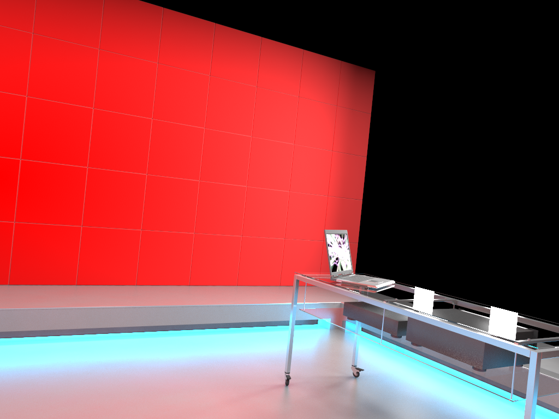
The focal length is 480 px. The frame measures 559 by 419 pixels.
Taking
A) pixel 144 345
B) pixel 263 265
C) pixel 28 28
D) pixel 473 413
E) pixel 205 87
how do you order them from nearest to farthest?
pixel 473 413 < pixel 144 345 < pixel 28 28 < pixel 205 87 < pixel 263 265

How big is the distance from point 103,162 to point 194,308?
1485 millimetres

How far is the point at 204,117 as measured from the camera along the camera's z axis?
4.57 m

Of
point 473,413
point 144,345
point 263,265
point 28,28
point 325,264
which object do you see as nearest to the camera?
point 473,413

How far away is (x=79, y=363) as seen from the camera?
2977 mm

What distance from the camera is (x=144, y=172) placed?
432cm

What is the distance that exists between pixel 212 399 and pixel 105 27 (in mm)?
3154

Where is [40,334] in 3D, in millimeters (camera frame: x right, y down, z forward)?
(-1689, 884, 3416)

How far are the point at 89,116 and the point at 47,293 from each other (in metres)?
1.48

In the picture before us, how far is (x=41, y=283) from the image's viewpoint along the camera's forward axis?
3.95 m

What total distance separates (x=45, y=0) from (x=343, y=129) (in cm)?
310

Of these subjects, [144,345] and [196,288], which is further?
[196,288]

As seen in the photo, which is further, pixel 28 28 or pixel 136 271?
pixel 136 271

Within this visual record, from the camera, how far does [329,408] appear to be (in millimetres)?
2661

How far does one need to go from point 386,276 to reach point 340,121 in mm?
1770

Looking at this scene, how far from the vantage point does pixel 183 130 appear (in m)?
4.48

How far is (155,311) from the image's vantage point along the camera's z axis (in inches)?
142

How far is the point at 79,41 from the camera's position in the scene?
399cm

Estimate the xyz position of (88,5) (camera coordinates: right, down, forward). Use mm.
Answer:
(-1580, -1689, 4010)

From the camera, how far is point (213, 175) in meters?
4.64

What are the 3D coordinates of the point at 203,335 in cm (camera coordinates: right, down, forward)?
(-60, 100, 386)

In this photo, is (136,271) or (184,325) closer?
(184,325)

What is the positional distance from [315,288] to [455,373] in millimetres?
3250
